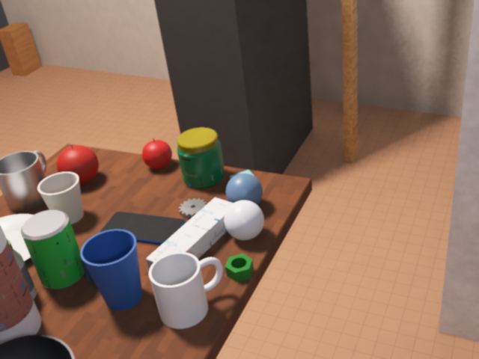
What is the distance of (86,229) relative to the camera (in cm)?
104.9

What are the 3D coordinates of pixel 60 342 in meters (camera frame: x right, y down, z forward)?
(-0.237, 0.217, 0.758)

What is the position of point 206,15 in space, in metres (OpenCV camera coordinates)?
(-0.115, -0.567, 1.977)

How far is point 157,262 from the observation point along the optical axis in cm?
82.4

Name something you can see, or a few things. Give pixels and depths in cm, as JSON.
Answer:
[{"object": "phone", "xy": [145, 226], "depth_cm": 102.0}, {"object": "nut", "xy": [239, 263], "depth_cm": 91.0}]

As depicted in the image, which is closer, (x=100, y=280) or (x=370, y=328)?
(x=100, y=280)

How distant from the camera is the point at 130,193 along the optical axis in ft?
3.715

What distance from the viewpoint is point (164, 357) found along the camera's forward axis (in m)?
0.780

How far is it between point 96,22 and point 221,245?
3088mm

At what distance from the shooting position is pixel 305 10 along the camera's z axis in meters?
2.550

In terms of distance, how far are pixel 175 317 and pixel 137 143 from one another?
225.6 cm

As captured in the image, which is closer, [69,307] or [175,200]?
[69,307]

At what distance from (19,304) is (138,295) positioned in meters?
0.170

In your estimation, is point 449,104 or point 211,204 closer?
point 211,204

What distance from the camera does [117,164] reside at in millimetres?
1233

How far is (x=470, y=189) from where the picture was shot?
1435mm

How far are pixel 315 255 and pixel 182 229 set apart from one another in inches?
47.93

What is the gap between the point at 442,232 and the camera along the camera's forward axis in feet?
6.959
